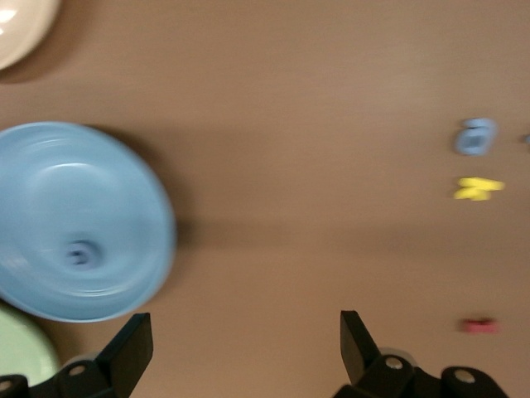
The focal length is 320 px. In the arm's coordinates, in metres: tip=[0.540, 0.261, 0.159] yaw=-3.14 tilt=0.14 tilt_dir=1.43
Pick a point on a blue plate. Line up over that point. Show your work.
Blue plate: at (89, 234)
Spot straight below the gripper: (257, 218)
Error right in the image ≈ -0.168 m
Error up in the image ≈ -0.012 m
Image right, in the arm's axes = (cos(yaw), sin(yaw)) = (cos(-3.14), sin(-3.14)) = (-1.000, -0.002)
Image up, in the arm's axes = (-sin(yaw), cos(yaw)) = (0.002, -1.000)
Move = error right · image right + error up · image up = -0.168 · (-1.000, -0.002) + (-0.012) · (0.002, -1.000) = (0.168, 0.012) m
New position = tip + move = (0.540, 0.261) + (0.168, 0.012) = (0.708, 0.273) m
Length of the move = √(0.168² + 0.012²) = 0.168 m
Lined up to begin with (within 0.02 m)? 0.168 ≥ 0.02, so no
